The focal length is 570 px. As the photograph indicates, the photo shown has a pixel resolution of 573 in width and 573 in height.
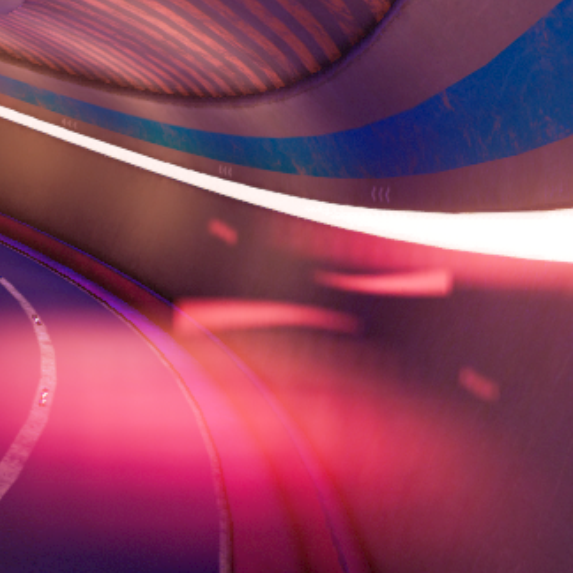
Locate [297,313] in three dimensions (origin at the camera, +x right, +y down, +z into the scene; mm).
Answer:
(514, 1020, 20641)

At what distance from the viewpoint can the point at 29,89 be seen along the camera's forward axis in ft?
132

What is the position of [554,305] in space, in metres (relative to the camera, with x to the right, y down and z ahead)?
(3.70, 0.26, 7.48)

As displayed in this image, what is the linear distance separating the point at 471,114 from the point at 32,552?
11.1 meters

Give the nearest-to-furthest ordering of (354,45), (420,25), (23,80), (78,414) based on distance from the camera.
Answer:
(420,25), (354,45), (78,414), (23,80)

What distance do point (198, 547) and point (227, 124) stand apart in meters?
19.2

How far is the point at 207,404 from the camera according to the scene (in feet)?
68.1

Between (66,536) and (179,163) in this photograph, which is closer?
(66,536)

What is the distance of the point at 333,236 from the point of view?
19.8 meters

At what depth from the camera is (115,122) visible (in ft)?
120

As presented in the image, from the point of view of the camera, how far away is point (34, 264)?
35.6 meters

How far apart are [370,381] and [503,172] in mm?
6342

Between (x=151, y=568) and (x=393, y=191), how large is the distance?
1063cm

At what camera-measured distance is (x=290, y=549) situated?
12801 millimetres

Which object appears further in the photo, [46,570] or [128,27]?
[128,27]

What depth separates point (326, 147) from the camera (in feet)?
63.9

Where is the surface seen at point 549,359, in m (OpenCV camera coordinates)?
(3.47, 0.97, 7.14)

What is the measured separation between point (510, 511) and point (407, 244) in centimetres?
853

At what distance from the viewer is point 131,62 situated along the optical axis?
2798 centimetres

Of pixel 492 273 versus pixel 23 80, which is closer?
pixel 492 273

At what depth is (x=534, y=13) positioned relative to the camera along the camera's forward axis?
704 centimetres

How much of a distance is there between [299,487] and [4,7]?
19788 mm

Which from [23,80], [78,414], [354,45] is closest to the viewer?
[354,45]
